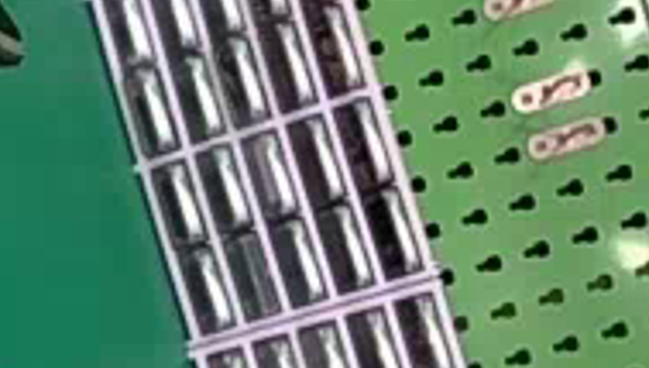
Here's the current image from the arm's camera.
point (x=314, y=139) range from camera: 24.9 inches
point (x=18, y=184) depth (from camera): 19.7 inches
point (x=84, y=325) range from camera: 20.3 inches
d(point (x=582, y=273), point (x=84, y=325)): 19.0 inches
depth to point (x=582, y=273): 29.1 inches
